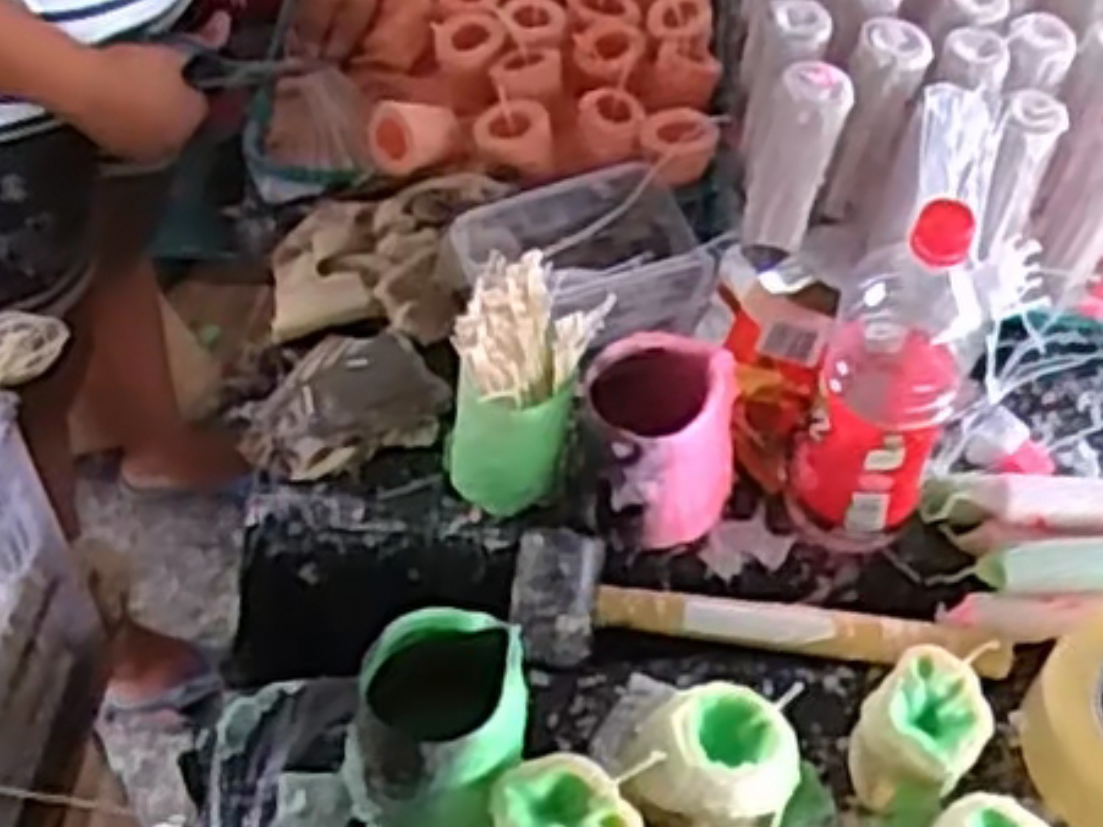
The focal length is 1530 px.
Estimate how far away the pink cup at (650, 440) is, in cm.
89.6
